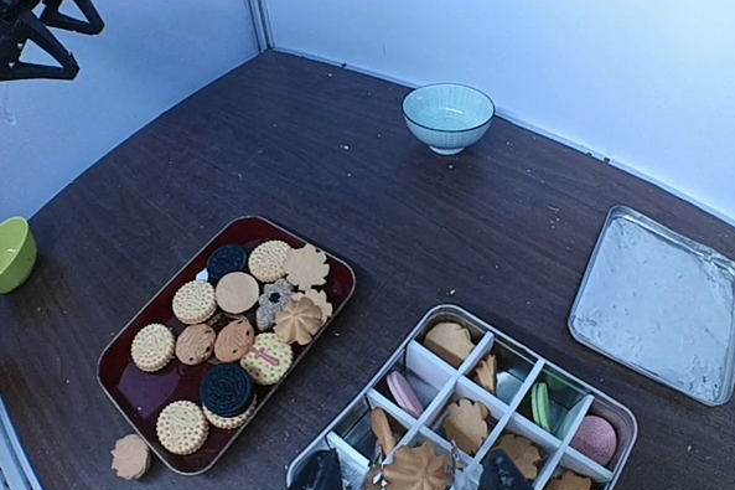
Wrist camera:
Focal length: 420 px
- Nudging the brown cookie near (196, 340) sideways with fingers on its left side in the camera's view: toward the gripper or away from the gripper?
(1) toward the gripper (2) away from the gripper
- 1
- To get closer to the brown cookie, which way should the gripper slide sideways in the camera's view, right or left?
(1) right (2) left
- 2
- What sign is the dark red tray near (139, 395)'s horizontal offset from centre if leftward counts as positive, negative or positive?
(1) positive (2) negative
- 1
